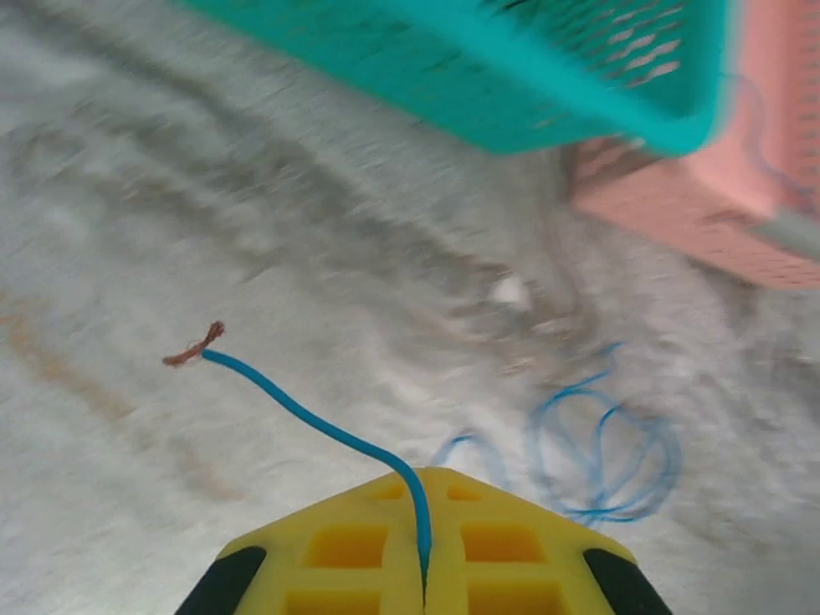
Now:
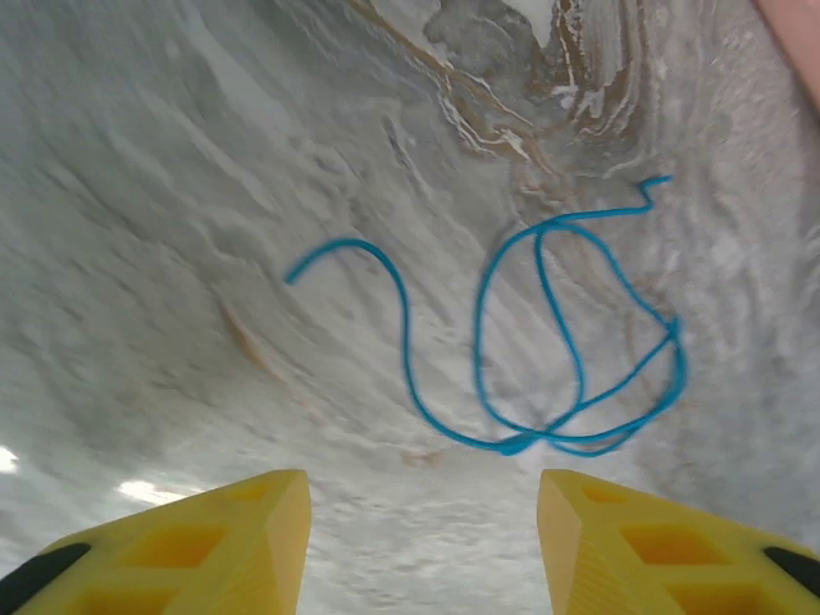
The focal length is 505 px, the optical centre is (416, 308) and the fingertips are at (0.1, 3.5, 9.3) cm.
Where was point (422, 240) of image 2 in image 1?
[496, 425]
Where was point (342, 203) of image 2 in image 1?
[452, 421]
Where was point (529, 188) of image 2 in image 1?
[543, 379]
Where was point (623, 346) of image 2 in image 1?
[629, 446]
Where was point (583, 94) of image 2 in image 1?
[558, 321]
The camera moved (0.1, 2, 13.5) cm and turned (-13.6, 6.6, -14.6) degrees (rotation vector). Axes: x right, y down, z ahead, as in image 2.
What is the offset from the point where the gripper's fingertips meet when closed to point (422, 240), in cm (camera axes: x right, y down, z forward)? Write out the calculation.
In image 1: (496, 425)
Lens distortion: small
With the camera's turn undone = (496, 425) rotated by (13.6, -6.6, 14.6) degrees = (420, 312)
Shift in y = 312 - 240 = 72 px
Pixels from centre = 312 - 308 = 4 px
Depth = (focal length * move down - pixels from centre * move ahead) / shift = (505 * 2 - 4 * 13.5) / 72 = (1010 - 54) / 72 = 956 / 72 = 13.3 cm
Right of the camera = (x - centre x) * depth / focal length = (422 - 416) * 13.3 / 505 = 0.2 cm
Down from the camera = (y - centre y) * depth / focal length = (240 - 308) * 13.3 / 505 = -1.8 cm
From the fingertips = (right, down, depth) - fingertips = (0.2, -1.8, 13.3) - (0.1, 3.5, 9.3) = (0.1, -5.3, 4.0) cm
Would the fingertips close on that exact spot? no
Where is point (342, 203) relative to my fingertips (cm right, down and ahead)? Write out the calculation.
In image 1: (452, 421)
Lens distortion: small
With the camera's turn undone = (452, 421) rotated by (13.6, -6.6, 14.6) degrees = (380, 298)
Shift in y = 298 - 203 = 95 px
Pixels from centre = 298 - 308 = -10 px
Depth = (focal length * move down - pixels from centre * move ahead) / shift = (505 * 2 - (-10) * 13.5) / 95 = (1010 - (-135)) / 95 = 1145 / 95 = 12.1 cm
Right of the camera = (x - centre x) * depth / focal length = (342 - 416) * 12.1 / 505 = -1.8 cm
Down from the camera = (y - centre y) * depth / focal length = (203 - 308) * 12.1 / 505 = -2.5 cm
From the fingertips = (right, down, depth) - fingertips = (-1.8, -2.5, 12.1) - (0.1, 3.5, 9.3) = (-1.9, -6.0, 2.8) cm
Would the fingertips close on that exact spot? no
